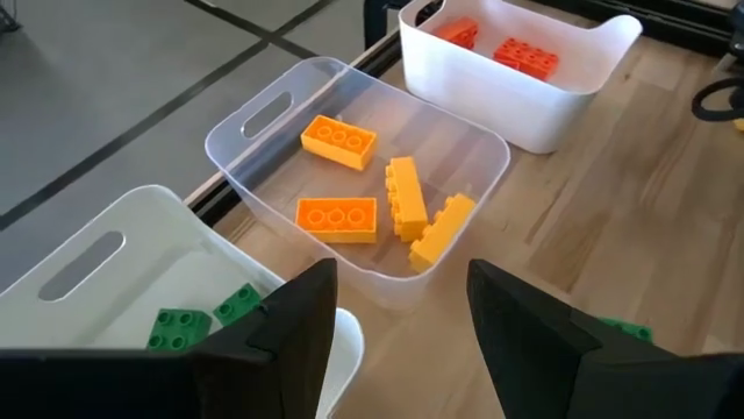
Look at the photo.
> If a caption for this image read 'the orange block at (458,30) is on the right, the green block at (181,325) is on the left', would the caption contain an error?
No.
> From the camera's view, which side of the green block at (181,325), left or right, is nearer to the gripper?
Right.
> Relative to the orange block at (458,30), does the green block at (181,325) belong to the foreground or the background of the shot?
The foreground.
